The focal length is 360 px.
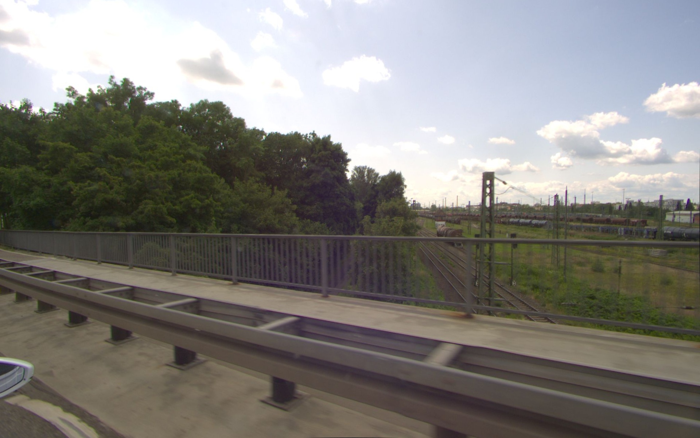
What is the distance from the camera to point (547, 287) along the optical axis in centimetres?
4187

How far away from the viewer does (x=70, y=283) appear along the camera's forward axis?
4907mm

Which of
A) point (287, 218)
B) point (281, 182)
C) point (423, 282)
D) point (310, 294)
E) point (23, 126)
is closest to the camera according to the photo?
point (23, 126)

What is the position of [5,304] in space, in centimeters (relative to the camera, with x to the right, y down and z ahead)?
(-607, 133, 629)

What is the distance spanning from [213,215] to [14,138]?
46.6ft

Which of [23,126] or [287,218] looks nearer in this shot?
[23,126]

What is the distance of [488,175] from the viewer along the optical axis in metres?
14.1

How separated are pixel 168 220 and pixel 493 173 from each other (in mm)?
18129

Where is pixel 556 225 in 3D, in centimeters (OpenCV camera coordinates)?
(3126, -4, 5430)

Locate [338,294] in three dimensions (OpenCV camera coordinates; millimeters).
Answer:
(-1396, 8076, 43783)

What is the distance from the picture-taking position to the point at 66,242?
13.6m

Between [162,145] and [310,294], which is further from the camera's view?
[310,294]

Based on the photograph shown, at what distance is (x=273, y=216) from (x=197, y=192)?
8117mm

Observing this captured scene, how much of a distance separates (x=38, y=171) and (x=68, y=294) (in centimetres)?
2644

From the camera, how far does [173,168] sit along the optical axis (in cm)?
2503

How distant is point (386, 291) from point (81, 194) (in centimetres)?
1761

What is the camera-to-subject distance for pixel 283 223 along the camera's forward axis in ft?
113

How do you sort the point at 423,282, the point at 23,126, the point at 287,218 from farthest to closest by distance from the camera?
the point at 423,282, the point at 287,218, the point at 23,126

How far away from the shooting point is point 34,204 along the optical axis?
19732 millimetres

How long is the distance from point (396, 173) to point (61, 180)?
5589cm

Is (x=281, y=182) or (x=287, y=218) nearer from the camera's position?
(x=287, y=218)

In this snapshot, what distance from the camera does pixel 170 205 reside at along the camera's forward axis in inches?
843

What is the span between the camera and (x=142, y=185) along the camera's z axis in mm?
20826
